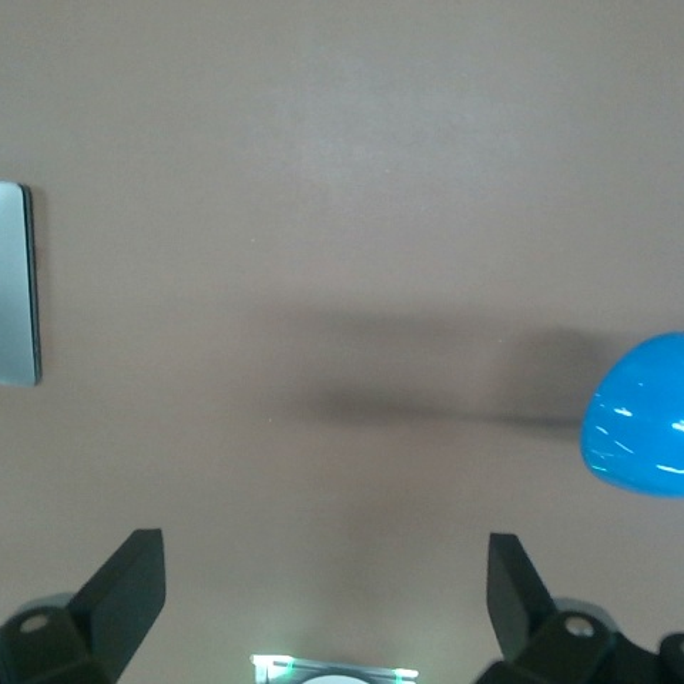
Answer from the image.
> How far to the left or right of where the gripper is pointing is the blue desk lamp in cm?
19.4 cm right
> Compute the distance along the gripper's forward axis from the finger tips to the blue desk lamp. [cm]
15.1 cm
